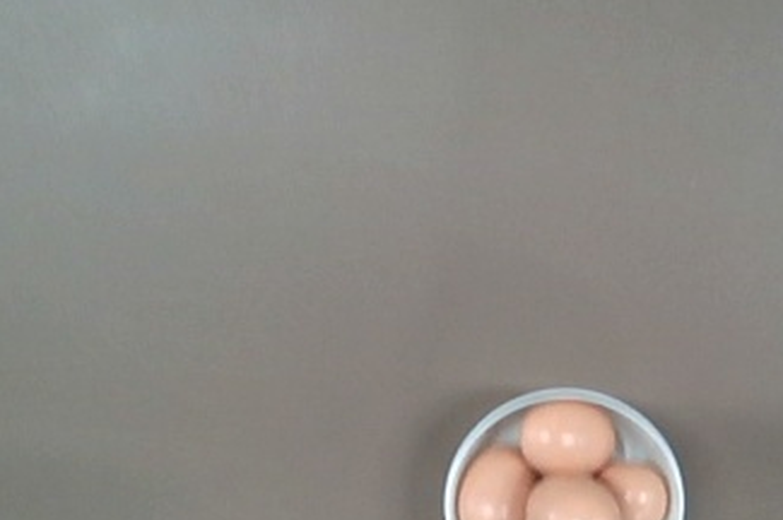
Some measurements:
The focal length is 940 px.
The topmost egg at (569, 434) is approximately 4.7 centimetres in width.
